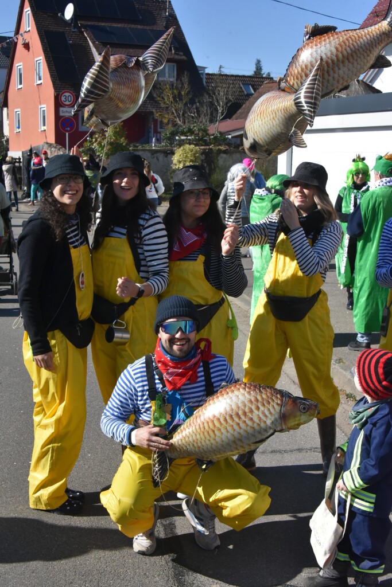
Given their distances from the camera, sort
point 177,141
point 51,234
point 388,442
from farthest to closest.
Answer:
point 177,141 → point 51,234 → point 388,442

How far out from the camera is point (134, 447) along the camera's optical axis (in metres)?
3.12

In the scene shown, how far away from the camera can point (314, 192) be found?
3721 mm

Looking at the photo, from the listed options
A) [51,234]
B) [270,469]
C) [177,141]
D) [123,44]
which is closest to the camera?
[51,234]

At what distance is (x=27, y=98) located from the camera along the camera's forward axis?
36188 mm

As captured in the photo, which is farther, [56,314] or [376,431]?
[56,314]

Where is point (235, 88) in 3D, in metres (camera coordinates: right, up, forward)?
(2.47, 12.79, 38.50)

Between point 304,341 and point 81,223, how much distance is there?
151 centimetres

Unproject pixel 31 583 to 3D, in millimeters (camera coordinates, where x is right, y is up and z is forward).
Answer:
(-780, -1376, 2924)

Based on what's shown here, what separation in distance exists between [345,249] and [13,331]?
4.25m

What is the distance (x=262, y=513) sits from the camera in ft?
9.73

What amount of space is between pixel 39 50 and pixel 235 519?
112ft

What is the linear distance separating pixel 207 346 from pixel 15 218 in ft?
57.2

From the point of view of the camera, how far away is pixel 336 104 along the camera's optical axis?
10070 millimetres

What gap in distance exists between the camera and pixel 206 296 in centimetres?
374

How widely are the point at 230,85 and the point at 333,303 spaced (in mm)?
31060

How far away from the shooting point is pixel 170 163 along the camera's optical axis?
80.9 ft

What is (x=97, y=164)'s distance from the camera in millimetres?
7328

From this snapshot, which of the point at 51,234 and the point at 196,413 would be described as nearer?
the point at 196,413

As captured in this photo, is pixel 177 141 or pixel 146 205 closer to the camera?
pixel 146 205

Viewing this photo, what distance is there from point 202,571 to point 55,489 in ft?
3.21

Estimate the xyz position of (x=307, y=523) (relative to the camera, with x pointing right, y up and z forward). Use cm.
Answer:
(63, -130, 350)

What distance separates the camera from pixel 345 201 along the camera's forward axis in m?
8.11
